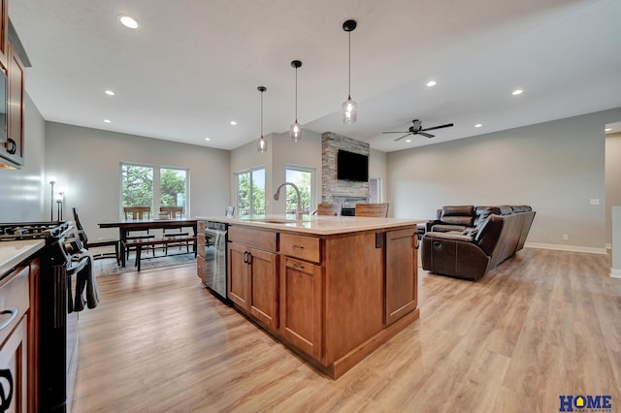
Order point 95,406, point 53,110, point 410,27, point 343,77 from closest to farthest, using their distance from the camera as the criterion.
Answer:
point 95,406
point 410,27
point 343,77
point 53,110

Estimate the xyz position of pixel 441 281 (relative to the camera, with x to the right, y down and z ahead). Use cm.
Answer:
(179, 103, 334)

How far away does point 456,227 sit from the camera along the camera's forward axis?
5488 mm

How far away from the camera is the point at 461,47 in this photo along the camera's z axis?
258cm

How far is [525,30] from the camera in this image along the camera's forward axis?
2.35 meters

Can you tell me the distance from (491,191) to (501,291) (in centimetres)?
460

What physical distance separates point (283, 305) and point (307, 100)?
3.22 metres

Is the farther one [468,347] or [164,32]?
[164,32]

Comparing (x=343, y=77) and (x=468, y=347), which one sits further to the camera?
(x=343, y=77)

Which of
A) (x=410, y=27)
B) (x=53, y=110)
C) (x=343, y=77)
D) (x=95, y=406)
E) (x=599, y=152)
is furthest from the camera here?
(x=599, y=152)

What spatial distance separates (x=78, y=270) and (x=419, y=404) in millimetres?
1947

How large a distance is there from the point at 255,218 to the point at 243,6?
1.88 m

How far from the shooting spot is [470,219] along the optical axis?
5.51 metres

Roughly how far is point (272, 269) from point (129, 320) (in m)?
1.53

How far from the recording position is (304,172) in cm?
638

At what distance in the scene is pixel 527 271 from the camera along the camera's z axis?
3.76m

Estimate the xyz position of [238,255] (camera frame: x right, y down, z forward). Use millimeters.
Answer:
(-675, 458, 2283)

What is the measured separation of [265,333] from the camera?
80.1 inches

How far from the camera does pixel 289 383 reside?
1.47 m

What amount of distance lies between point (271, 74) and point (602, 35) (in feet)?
12.1

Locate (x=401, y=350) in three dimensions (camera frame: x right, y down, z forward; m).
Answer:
(0.66, 1.05, 1.78)

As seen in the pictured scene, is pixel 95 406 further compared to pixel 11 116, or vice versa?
pixel 11 116

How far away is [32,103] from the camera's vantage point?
3936 mm
